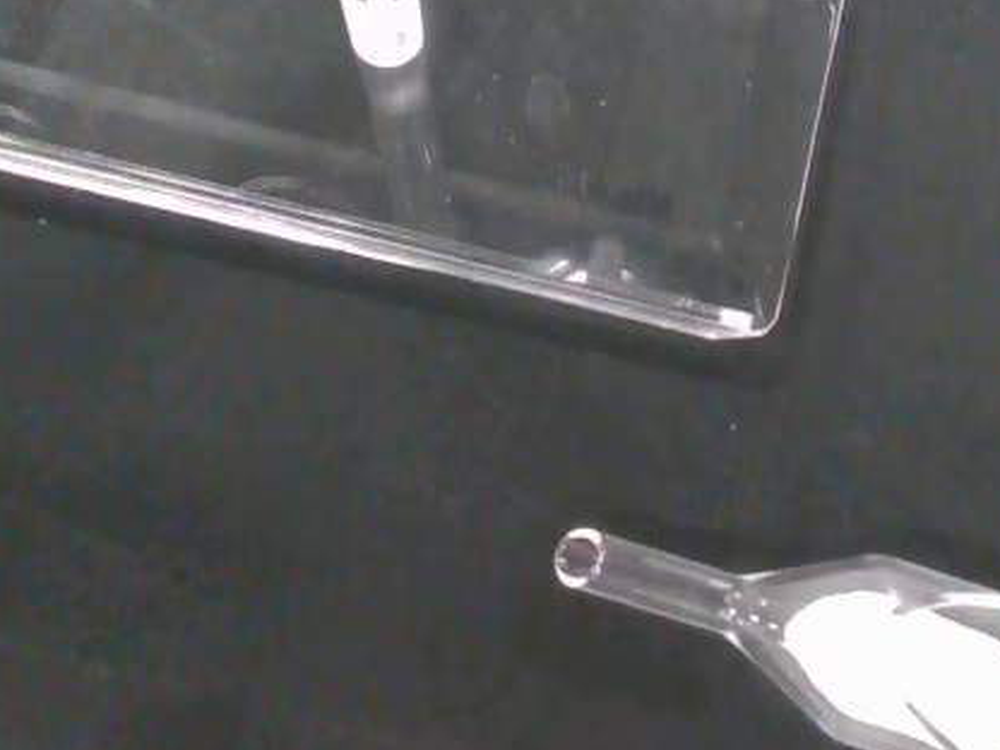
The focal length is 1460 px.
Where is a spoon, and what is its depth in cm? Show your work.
Pixel: (902, 664)
Endpoints: (801, 712), (845, 557)
Apparent size = sqrt((845 - 801)^2 + (712 - 557)^2) = 161 px
Physical size: about 3.1 cm
Depth = focal length * physical size / apparent size = 1460 * 3.1 / 161 = 28.1 cm
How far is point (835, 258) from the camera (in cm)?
32.9
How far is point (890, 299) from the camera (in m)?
0.33
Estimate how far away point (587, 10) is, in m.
0.34
